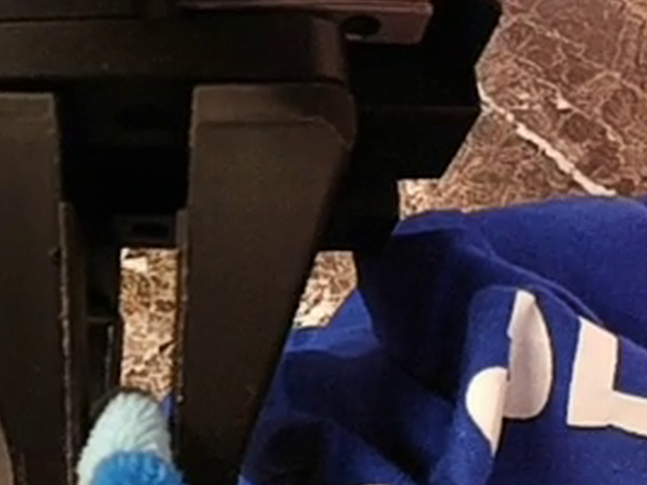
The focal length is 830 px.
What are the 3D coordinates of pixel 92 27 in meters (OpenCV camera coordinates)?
(-0.029, -0.027, 0.099)

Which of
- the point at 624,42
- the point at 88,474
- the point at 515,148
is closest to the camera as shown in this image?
the point at 88,474

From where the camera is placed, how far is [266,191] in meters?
0.099

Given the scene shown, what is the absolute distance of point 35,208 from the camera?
98 mm

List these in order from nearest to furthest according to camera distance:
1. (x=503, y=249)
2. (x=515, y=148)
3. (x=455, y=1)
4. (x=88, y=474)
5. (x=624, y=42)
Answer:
(x=88, y=474), (x=455, y=1), (x=503, y=249), (x=515, y=148), (x=624, y=42)

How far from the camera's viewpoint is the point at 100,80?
0.323ft

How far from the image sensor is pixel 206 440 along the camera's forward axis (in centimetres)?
10.2

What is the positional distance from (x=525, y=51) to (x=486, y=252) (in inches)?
11.29

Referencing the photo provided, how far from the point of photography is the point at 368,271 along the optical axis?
0.161 m

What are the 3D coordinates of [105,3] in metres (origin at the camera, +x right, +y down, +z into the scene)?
(-0.028, -0.031, 0.100)

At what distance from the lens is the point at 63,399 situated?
101mm

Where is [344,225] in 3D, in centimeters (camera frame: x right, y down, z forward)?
(0.4, -0.3, 14.8)

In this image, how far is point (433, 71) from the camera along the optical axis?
0.122m

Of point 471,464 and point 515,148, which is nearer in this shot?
point 471,464

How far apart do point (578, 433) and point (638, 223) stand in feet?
0.220

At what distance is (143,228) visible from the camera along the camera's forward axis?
0.139 metres

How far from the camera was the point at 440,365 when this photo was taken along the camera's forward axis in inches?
5.56

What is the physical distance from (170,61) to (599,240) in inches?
4.61

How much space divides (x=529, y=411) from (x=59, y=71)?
0.290 feet

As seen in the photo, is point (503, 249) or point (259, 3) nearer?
point (259, 3)

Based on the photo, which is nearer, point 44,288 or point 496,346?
point 44,288

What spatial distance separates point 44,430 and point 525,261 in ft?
0.379

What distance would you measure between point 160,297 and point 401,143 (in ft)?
0.765
